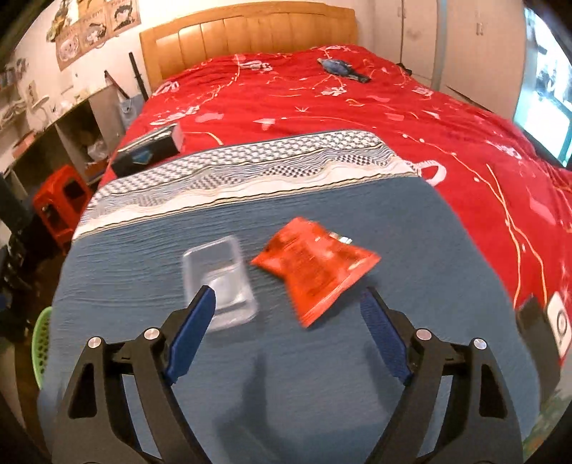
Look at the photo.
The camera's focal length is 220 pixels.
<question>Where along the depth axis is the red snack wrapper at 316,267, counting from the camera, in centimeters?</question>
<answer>18.3 cm</answer>
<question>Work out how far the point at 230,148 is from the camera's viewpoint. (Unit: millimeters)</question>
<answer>393 mm</answer>
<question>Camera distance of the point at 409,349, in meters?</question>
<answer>0.062 m</answer>
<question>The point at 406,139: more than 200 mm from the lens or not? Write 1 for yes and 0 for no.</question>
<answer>1</answer>
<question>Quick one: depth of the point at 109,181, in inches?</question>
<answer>15.0 in</answer>
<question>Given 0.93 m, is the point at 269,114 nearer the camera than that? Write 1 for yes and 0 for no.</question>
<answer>1</answer>
